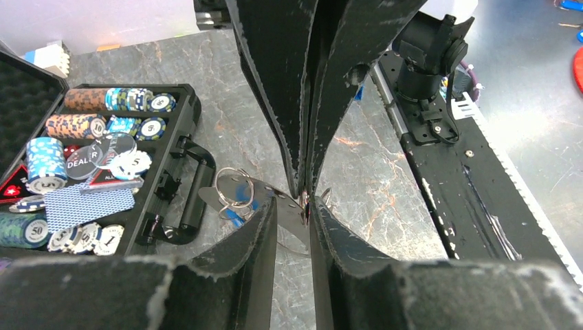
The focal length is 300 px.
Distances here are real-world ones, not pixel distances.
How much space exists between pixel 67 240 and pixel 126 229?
0.08 metres

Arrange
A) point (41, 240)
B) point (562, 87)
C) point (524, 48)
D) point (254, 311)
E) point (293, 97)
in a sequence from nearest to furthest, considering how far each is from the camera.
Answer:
point (254, 311) → point (293, 97) → point (41, 240) → point (562, 87) → point (524, 48)

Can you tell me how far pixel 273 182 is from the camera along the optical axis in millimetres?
420

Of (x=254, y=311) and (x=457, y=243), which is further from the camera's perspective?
(x=457, y=243)

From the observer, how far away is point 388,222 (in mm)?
380

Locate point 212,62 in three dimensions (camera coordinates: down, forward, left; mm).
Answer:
(-196, 560, 159)

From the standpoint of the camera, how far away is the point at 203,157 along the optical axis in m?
0.41

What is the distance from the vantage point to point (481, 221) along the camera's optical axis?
1.213ft

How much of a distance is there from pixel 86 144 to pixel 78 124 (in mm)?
29

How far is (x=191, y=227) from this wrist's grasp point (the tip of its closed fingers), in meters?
0.27

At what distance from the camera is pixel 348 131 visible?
45.5 centimetres

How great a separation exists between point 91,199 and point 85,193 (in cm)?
1.2

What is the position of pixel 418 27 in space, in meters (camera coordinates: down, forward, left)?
(-0.170, 0.361, -0.149)

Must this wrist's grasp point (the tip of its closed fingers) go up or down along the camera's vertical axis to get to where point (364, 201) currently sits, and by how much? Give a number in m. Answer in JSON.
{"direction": "down", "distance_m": 0.029}

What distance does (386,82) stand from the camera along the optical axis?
49.5 centimetres

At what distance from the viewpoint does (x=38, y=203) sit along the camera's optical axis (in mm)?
351

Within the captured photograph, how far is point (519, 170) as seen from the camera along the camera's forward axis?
15.77 inches

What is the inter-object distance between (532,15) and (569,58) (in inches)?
4.82

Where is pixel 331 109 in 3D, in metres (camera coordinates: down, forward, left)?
(-0.021, 0.110, -0.013)

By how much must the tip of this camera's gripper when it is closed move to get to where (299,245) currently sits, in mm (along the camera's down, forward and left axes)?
(80, 223, -6)

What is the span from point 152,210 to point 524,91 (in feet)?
1.89

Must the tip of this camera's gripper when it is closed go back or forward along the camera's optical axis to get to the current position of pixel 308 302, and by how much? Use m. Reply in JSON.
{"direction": "forward", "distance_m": 0.189}

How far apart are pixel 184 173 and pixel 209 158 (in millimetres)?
47

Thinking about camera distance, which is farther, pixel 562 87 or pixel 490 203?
pixel 562 87

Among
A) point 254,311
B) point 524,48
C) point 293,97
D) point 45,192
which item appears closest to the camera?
point 254,311

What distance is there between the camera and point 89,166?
381mm

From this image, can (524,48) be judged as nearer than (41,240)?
No
